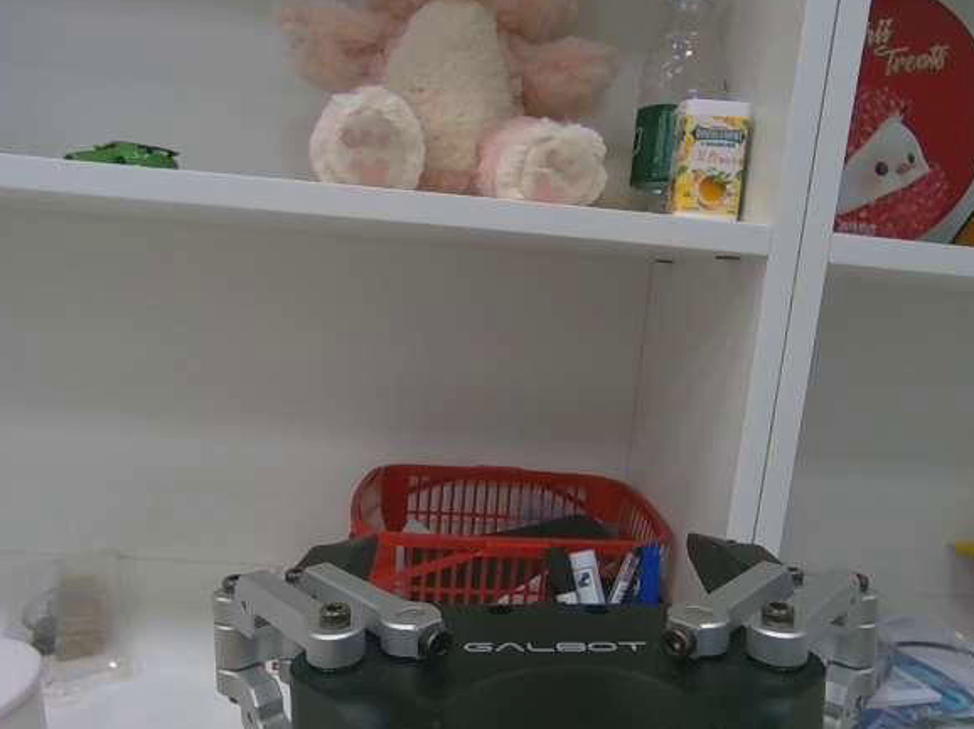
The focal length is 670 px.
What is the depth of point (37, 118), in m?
0.575
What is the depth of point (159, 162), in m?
0.439
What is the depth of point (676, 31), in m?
0.475
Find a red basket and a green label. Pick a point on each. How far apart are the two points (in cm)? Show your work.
Red basket: at (450, 566), depth ≈ 48.2 cm
Green label: at (656, 123), depth ≈ 47.6 cm
Offset in the image plane ≈ 35.2 cm
Depth offset = 48.2 - 47.6 = 0.6 cm
Distance = √(offset in the image plane² + depth offset²) = √(35.2² + 0.6²) = 35.2 cm
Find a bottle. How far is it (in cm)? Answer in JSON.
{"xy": [683, 69], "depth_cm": 47.2}
